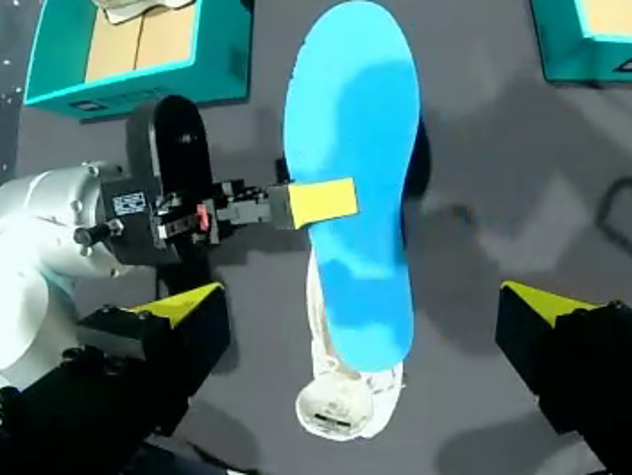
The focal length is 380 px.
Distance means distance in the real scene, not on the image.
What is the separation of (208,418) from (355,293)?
1.571 ft

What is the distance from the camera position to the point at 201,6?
351mm

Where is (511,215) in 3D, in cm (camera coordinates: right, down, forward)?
(23.3, -1.8, 41.5)

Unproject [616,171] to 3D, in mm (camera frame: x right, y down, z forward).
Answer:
(379, -64, 367)

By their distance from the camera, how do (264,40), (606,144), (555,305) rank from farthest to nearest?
(264,40)
(606,144)
(555,305)

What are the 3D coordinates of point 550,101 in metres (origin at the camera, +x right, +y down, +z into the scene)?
(0.290, -0.158, 0.382)

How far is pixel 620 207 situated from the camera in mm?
370

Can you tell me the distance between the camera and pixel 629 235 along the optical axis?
371 millimetres

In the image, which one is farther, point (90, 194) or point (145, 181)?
point (90, 194)

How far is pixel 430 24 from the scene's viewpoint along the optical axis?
1.352ft

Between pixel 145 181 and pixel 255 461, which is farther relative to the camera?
pixel 255 461

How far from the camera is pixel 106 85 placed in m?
0.405

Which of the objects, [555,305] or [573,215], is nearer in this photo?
[555,305]

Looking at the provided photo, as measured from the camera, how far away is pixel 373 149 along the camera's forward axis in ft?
0.738

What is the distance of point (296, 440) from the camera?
533mm

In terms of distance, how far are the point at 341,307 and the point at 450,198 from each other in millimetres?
252

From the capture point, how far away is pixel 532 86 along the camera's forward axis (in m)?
0.386

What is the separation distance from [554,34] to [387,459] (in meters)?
0.611

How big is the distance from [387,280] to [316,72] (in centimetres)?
14.2

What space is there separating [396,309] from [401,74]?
152 millimetres

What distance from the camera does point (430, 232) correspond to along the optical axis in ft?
1.460

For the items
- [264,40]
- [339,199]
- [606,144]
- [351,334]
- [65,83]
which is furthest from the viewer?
[65,83]
